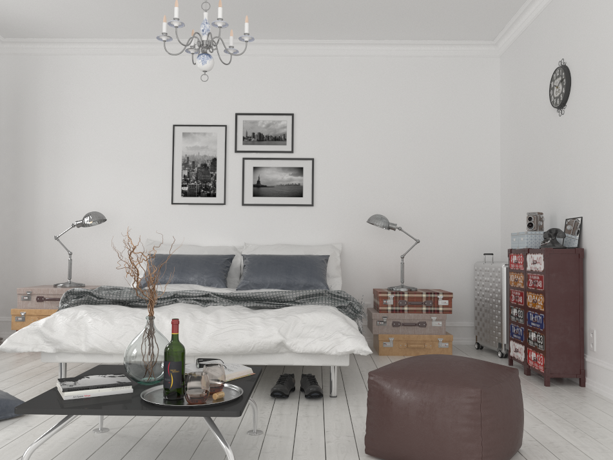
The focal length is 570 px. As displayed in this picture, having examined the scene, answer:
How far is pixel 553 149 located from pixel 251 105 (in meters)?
2.90

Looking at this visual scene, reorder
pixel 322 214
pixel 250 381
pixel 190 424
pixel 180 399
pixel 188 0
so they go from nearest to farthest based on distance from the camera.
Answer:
pixel 180 399 → pixel 250 381 → pixel 190 424 → pixel 188 0 → pixel 322 214

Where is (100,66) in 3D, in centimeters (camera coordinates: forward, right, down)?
(585, -211, -168)

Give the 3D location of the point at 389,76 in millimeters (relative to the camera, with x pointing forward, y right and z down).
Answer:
(5795, 837, -1559)

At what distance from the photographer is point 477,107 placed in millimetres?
5765

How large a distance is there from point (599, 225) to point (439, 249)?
2.09 meters

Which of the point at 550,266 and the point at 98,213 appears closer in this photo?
the point at 550,266

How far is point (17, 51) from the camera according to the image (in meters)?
5.85

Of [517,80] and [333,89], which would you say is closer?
[517,80]

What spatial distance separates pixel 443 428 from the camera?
2.22 meters

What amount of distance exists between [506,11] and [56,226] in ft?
15.6

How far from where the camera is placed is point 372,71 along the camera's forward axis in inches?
228

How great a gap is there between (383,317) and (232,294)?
1633 mm

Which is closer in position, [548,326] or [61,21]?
[548,326]

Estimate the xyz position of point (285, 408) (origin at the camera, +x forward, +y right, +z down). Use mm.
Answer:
(3230, -120, 1011)

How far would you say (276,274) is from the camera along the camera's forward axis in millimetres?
5052

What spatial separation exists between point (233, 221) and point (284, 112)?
1.22 metres

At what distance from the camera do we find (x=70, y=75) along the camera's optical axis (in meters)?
5.85

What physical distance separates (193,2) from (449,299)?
11.1 feet

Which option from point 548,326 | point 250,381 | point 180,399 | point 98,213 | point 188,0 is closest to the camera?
point 180,399

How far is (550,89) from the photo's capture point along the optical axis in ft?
14.6

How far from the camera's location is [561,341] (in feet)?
12.7

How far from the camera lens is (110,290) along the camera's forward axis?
13.4 feet
